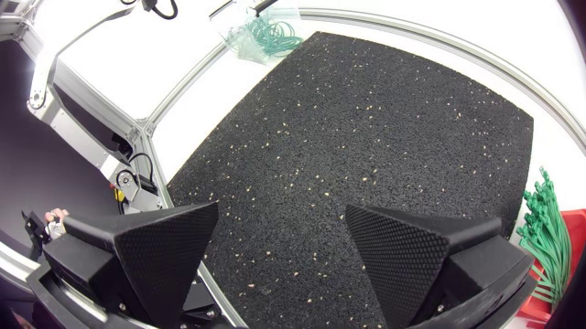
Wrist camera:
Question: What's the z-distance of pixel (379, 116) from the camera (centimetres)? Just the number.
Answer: 31.8

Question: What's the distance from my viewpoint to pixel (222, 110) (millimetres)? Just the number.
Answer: 522

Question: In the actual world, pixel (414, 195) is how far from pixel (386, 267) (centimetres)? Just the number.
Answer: 22.2

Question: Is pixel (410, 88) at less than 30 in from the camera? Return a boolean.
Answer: True

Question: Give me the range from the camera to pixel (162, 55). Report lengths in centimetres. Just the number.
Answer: 60.6

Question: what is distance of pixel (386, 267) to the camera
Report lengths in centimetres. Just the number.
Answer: 6.5

